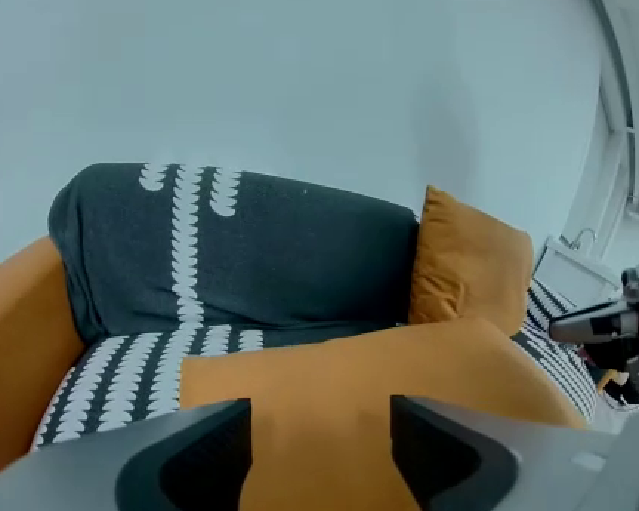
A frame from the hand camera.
<question>what's the real distance pixel (219,193) to pixel (230,326)
Give it in mm. A rough figure will do. Number only.</question>
<answer>255</answer>
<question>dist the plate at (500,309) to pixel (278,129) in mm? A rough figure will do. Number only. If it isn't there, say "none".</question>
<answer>none</answer>
<question>Give the pixel coordinates of the dark backrest. If it isn't there, say "none".</question>
<answer>(246,254)</answer>
<question>What's the depth of pixel (210,255) in this frame in mm? A rough figure will do. Number only.</question>
<answer>384</answer>
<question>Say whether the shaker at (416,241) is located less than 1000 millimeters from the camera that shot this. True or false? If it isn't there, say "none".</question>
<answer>none</answer>
